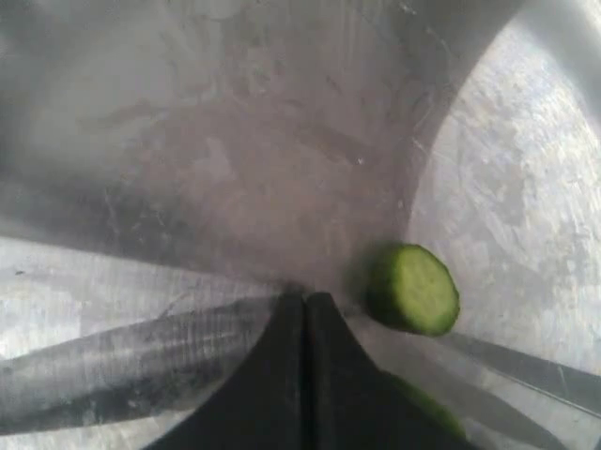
I'm wondering whether the green vegetable at (411, 292) is less wide than 1 cm. Write 1 for yes and 0 for no.
=> 0
